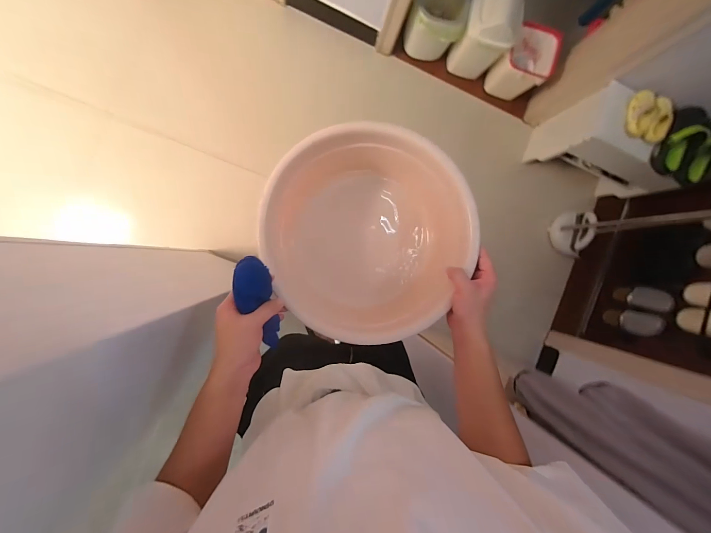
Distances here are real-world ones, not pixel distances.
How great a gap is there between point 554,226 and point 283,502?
178.4cm

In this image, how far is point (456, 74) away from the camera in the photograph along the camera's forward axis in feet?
5.040

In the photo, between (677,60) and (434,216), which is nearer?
(434,216)

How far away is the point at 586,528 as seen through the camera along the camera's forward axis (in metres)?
0.245

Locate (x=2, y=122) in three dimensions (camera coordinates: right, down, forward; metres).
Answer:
(-1.601, -0.653, 1.386)

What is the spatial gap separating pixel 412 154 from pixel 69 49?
6.923 ft

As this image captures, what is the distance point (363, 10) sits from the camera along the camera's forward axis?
1286mm

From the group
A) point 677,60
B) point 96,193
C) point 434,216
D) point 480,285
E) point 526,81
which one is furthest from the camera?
point 96,193

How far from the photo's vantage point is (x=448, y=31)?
130.3cm

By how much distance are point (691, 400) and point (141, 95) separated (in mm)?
2901

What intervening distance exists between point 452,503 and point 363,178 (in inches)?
20.30

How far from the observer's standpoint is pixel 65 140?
1.583 m

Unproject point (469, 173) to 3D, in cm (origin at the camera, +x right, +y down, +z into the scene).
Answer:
(76.8, -63.2, 206.8)

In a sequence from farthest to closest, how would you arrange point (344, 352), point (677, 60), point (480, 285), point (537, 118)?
point (537, 118), point (677, 60), point (344, 352), point (480, 285)

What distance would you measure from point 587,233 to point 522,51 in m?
0.921

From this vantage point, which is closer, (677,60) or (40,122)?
(677,60)

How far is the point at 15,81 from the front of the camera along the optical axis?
1415 mm

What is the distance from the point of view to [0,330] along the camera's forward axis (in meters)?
0.391

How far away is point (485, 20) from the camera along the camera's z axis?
119.0 cm

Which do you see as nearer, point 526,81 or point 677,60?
point 677,60

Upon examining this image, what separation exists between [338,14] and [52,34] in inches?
56.95

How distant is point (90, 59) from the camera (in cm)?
163.2

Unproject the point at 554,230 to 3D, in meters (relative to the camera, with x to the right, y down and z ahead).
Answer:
(1.044, -0.188, 1.607)
